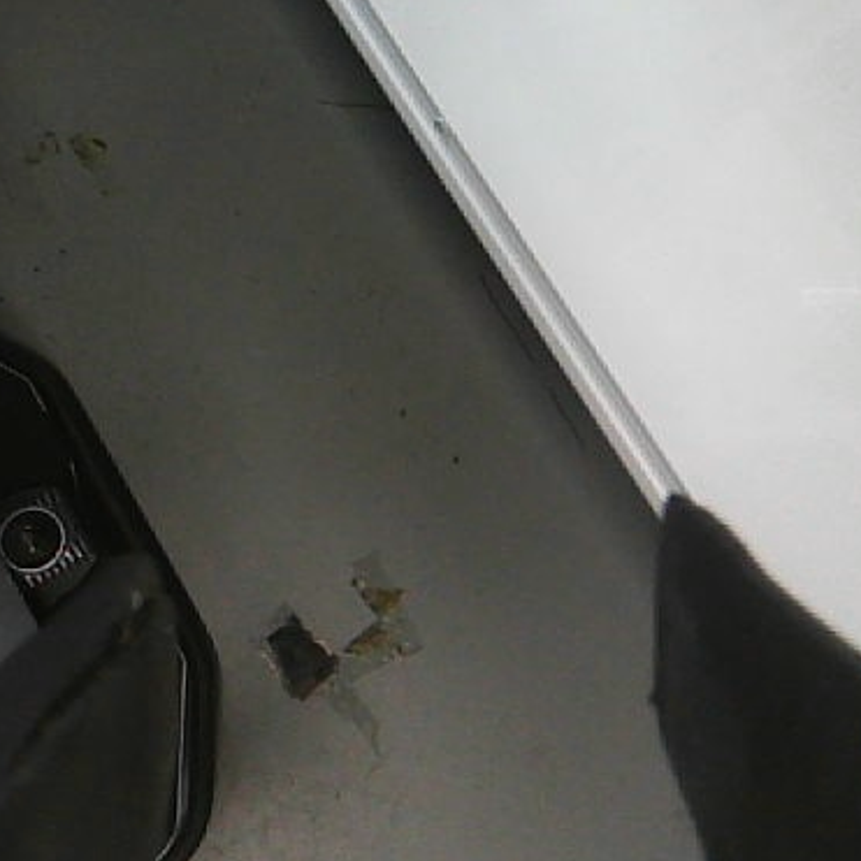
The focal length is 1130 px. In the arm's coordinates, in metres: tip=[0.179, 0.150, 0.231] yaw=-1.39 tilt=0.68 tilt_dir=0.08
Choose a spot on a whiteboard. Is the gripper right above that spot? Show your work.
Whiteboard: at (827, 140)
Spot straight below the gripper: (341, 684)
Error right in the image ≈ 0.136 m
Error up in the image ≈ 0.142 m
Image right, in the arm's axes = (cos(yaw), sin(yaw)) = (cos(-1.39), sin(-1.39)) = (0.180, -0.984)
Image up, in the arm's axes = (-sin(yaw), cos(yaw)) = (0.984, 0.180)
Move = error right × image right + error up × image up = 0.136 × (0.180, -0.984) + 0.142 × (0.984, 0.180) = (0.164, -0.108) m
Target = tip + move = (0.179, 0.150) + (0.164, -0.108) = (0.343, 0.042) m
Distance to move = √(0.164² + (-0.108)²) = 0.196 m
Lined up (within 0.02 m)? 0.196 ≥ 0.02, so no
